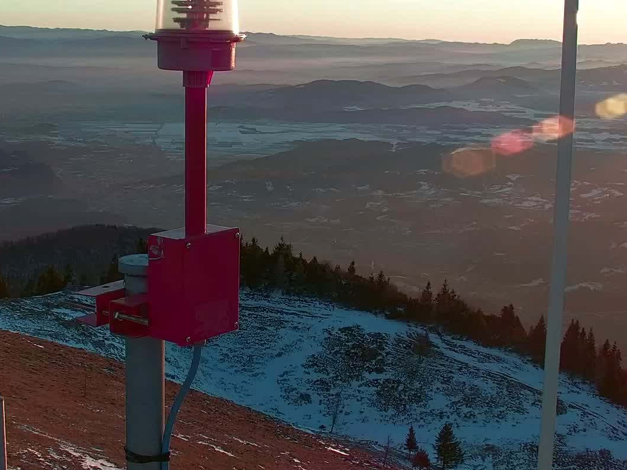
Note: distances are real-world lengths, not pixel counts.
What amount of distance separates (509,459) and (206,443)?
1434 centimetres

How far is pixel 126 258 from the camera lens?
196 inches

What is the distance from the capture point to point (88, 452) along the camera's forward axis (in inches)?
529

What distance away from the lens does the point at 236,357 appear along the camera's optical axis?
31785mm

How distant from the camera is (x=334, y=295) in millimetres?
41631

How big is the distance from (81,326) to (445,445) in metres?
11.8

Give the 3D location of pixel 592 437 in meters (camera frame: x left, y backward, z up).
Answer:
(-10.29, -33.27, -7.47)

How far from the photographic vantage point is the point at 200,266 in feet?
16.1

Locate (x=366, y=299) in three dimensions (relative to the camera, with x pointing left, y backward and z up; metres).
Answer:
(-2.59, -43.87, -3.19)

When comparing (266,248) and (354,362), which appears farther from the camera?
(266,248)

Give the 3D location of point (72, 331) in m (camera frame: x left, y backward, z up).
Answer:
(7.10, -25.78, -2.84)

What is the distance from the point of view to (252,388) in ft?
98.4

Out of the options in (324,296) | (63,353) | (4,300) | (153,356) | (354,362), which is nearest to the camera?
(153,356)

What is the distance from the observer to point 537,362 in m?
43.2

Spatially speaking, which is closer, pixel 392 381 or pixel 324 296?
pixel 392 381

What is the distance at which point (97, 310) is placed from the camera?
16.7 feet

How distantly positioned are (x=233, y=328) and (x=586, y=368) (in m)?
47.1

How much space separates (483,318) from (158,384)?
1787 inches

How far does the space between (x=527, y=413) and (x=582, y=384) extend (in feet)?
42.5

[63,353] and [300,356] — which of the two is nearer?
[63,353]

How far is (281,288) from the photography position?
4026 cm

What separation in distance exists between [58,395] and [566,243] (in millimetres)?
13928

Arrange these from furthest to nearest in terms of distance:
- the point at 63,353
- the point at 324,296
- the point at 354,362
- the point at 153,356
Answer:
the point at 324,296
the point at 354,362
the point at 63,353
the point at 153,356
